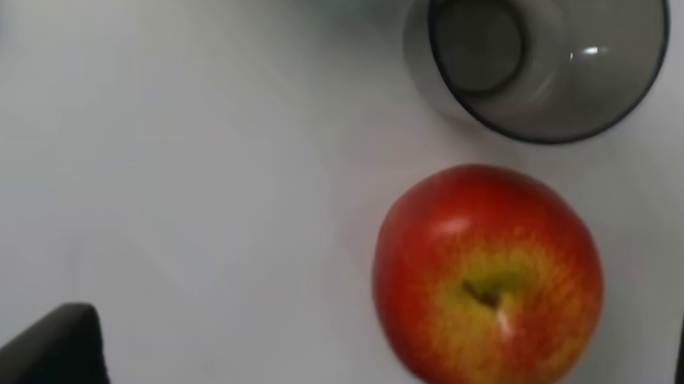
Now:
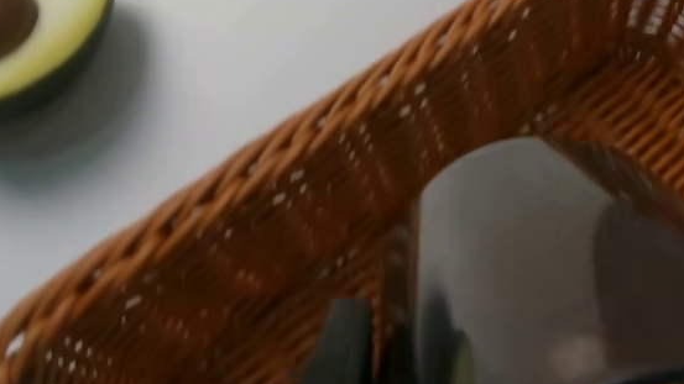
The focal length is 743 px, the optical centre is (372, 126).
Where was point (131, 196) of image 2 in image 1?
out of view
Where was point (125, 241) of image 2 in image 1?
out of view
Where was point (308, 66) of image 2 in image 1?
out of view
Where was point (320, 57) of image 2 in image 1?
out of view
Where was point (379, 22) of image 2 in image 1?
out of view
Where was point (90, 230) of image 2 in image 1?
out of view
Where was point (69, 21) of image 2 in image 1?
out of view
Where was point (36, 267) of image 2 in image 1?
out of view
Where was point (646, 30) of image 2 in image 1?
out of view
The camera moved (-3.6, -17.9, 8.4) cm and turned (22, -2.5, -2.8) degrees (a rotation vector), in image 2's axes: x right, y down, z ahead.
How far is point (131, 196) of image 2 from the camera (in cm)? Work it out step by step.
Same point in image 1: out of view, so can't triangulate
Depth by eye ~ 27.9 cm
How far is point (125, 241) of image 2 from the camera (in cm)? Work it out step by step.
Same point in image 1: out of view, so can't triangulate
Depth by eye ~ 20.4 cm
